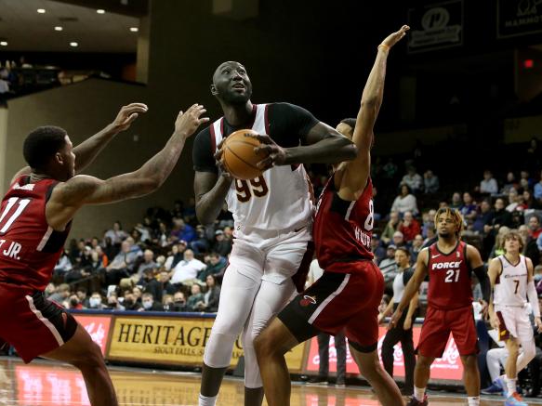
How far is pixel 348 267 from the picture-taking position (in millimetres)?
5406

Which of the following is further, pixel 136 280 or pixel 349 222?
pixel 136 280

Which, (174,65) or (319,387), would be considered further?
(174,65)

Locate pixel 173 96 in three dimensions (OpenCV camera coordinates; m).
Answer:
(-2.99, -3.27, 27.35)

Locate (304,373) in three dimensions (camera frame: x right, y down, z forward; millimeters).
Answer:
(502, 2567, 13414)

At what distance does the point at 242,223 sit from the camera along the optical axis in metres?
5.52

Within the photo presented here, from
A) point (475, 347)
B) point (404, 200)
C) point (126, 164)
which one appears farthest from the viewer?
point (126, 164)

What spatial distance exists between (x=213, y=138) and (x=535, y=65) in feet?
81.9

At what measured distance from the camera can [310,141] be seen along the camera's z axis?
5.25 meters

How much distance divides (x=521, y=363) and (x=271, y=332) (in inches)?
241

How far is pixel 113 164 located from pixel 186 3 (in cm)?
546

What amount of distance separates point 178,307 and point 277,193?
444 inches

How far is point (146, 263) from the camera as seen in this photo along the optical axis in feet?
69.0

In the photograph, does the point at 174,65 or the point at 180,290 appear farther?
the point at 174,65

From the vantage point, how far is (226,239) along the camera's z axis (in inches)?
795

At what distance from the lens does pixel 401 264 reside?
39.3 feet

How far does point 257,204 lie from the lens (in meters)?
5.43

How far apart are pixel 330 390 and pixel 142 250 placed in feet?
38.3

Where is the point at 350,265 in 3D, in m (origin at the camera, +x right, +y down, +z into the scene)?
(0.48, 0.38, 5.41)

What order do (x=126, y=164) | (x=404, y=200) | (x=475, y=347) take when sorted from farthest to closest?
1. (x=126, y=164)
2. (x=404, y=200)
3. (x=475, y=347)

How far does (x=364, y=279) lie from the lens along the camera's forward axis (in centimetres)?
540

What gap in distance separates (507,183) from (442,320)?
12741 mm

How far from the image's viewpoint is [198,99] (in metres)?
27.8
